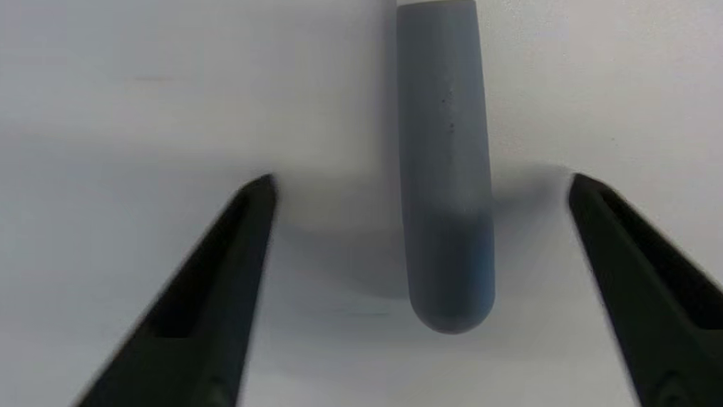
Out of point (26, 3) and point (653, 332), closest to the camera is point (653, 332).
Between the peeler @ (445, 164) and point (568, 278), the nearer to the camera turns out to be the peeler @ (445, 164).
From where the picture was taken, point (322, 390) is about 156 millimeters away.
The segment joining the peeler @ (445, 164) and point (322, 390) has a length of 93 millimeters.
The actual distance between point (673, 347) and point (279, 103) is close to 100 millimeters.
